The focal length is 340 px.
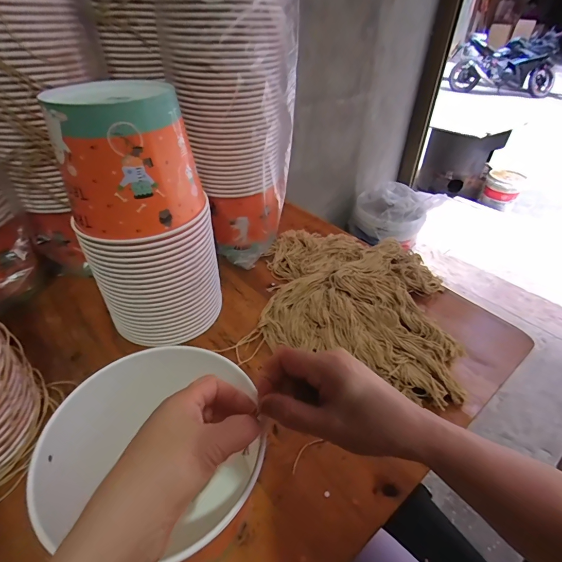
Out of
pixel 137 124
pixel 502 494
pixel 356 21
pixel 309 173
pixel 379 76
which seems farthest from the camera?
pixel 309 173

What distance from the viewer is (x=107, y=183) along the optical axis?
338mm

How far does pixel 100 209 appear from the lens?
0.353 meters

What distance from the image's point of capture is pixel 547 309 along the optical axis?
4.817ft

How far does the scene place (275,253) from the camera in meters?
0.653

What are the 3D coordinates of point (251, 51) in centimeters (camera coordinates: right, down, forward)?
(-3.8, -30.3, 44.6)

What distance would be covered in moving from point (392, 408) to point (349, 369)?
1.55 inches

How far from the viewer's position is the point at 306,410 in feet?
0.786

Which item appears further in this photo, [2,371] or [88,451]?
[2,371]

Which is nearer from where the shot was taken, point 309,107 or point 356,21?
point 356,21

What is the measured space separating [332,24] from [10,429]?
141.8cm

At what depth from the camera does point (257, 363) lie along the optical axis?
463 mm

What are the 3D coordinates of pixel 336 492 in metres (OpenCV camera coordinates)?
(0.057, 0.215, 0.343)

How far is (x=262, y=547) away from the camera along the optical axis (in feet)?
1.011

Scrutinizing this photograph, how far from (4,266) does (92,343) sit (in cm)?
17.5

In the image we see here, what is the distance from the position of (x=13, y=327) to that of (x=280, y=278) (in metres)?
0.419

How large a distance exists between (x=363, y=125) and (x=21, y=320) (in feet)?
4.678

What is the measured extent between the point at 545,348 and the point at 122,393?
1.575 meters

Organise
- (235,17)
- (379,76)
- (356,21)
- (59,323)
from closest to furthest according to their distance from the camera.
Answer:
(235,17) < (59,323) < (356,21) < (379,76)

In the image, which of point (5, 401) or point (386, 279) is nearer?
point (5, 401)

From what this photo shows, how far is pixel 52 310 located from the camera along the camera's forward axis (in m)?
0.540

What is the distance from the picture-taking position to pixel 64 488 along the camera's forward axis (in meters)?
0.229

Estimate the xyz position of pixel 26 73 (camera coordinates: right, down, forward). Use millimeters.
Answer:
(-308, -251, 407)
